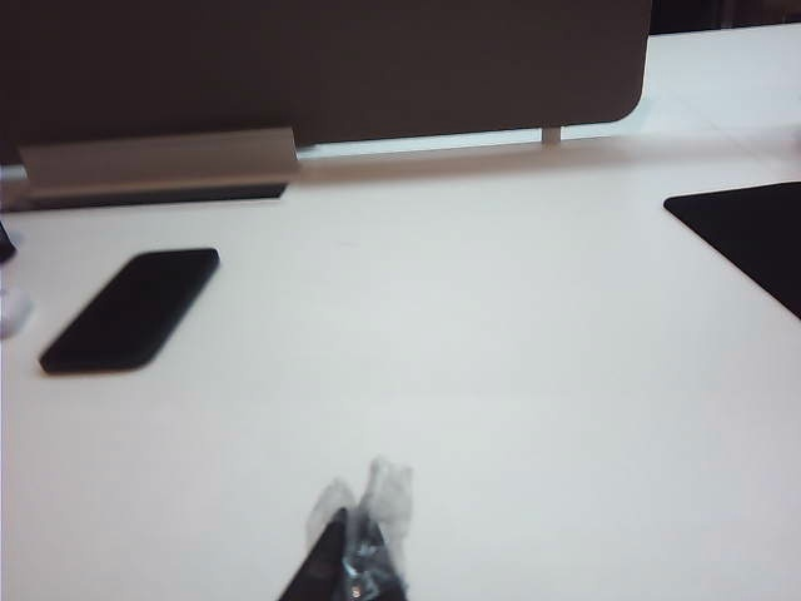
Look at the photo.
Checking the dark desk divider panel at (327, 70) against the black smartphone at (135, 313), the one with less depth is the black smartphone.
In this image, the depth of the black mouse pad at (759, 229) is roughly 47.3 cm.
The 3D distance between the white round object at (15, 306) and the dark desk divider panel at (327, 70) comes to 41.6 cm.
